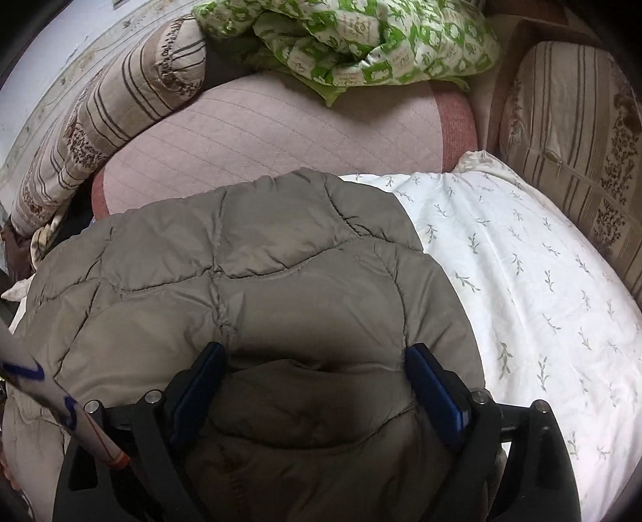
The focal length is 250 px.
Measured from the camera, the surface at (x=409, y=336) is 0.13 m away.
The distance separating the surface at (x=146, y=130) and the surface at (x=409, y=336) is roughly 0.51 m.
From the viewpoint of this photo, the surface at (x=253, y=115) is 0.30 m away.
Out of the surface at (x=224, y=200) and the surface at (x=490, y=156), the one further from the camera is the surface at (x=490, y=156).
The camera's distance to the surface at (x=141, y=173) comes out to 0.32 m.
The estimated depth of the surface at (x=146, y=130) from the camera is 0.31 m.
The surface at (x=253, y=115) lies at a distance from the surface at (x=345, y=304) of about 0.33 m.
The estimated depth of the surface at (x=345, y=304) from the camera is 0.14 m.
